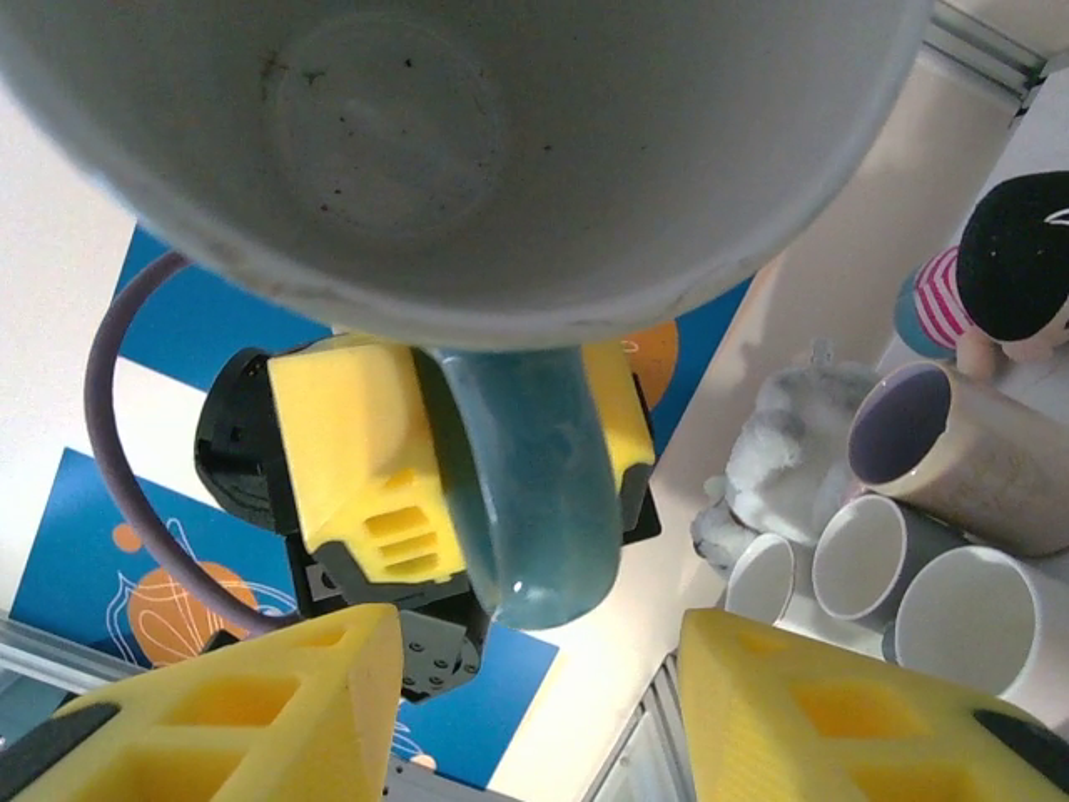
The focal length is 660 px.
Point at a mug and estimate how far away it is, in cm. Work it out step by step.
Pixel: (944, 443)
Opposite edges: (945, 518), (1001, 393)
Size in pixels = √((1001 − 945)² + (518 − 393)²) = 137 px
Actual size ≈ 7.9 cm
Depth = focal length × actual size / size in pixels = 660 × 7.9 / 137 = 38.1 cm
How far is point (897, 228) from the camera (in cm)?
69.1
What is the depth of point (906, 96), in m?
0.664
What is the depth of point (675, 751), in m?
0.686
